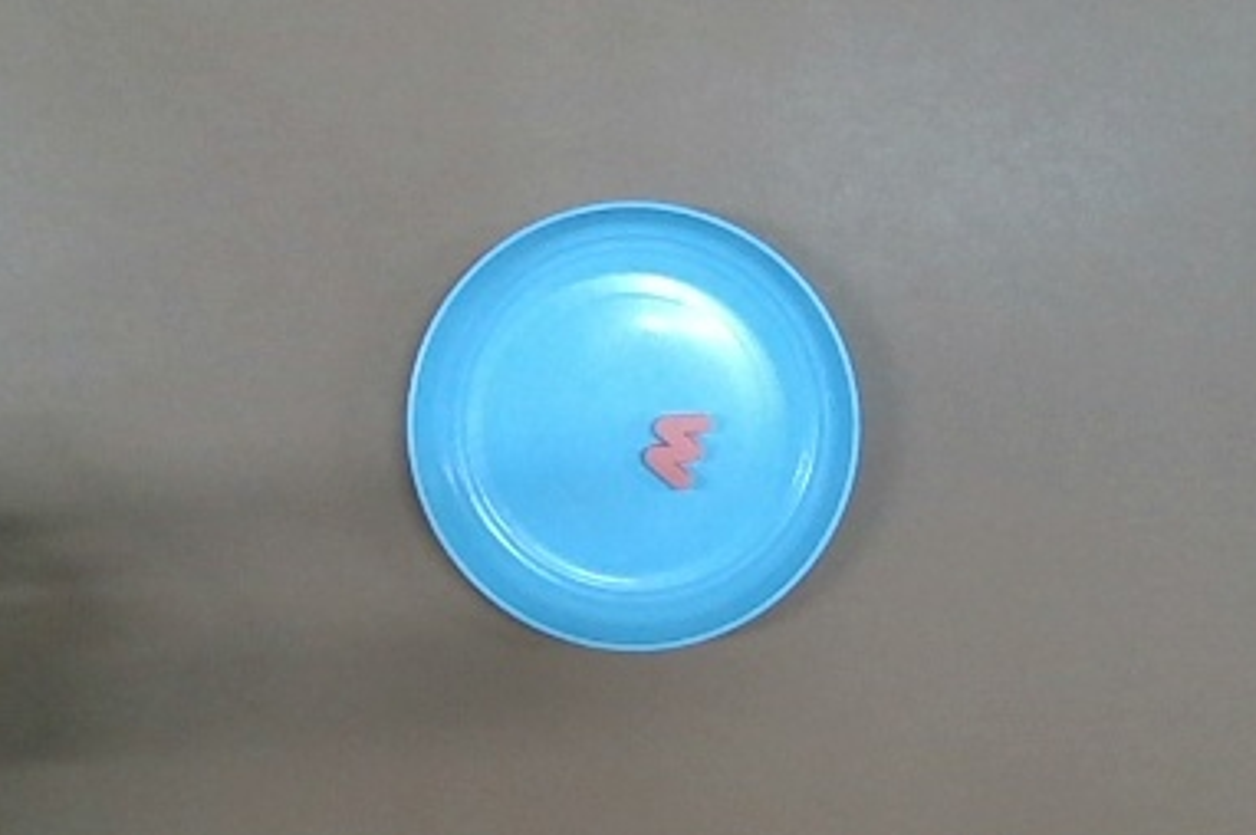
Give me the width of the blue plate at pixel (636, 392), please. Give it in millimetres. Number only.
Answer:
198
